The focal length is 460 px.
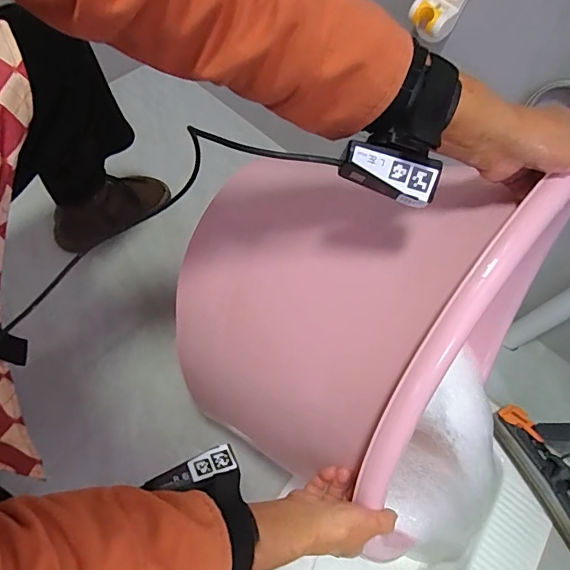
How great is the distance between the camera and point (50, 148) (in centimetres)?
74.6

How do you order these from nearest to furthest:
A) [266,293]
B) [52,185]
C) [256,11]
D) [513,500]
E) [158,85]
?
[256,11] → [266,293] → [52,185] → [513,500] → [158,85]

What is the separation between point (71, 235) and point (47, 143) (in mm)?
201

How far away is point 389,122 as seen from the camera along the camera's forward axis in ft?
1.04

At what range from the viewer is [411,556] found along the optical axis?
86.3 cm

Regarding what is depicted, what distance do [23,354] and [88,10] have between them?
0.46 m

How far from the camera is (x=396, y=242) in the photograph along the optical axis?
418 millimetres

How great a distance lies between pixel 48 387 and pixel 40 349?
80 mm

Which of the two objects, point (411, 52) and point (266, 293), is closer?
point (411, 52)

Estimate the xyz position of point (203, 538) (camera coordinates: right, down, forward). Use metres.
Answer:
(-0.053, 0.166, 0.297)

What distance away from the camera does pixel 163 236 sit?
3.216 ft

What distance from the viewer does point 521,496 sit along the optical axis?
86.0 cm

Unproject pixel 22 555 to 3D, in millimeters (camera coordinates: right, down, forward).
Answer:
(-138, 143, 243)

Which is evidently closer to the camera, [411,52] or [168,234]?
[411,52]

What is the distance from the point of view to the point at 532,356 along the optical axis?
3.479ft

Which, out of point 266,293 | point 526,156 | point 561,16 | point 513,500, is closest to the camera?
point 526,156

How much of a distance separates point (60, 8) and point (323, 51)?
138mm

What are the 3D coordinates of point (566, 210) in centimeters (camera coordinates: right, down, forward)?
(35.3, -9.3, 56.1)

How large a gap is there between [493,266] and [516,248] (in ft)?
0.08

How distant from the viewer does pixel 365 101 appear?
0.29m

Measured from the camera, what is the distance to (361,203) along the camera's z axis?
18.56 inches

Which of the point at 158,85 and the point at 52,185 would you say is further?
the point at 158,85

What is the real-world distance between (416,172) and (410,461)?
46.4 cm
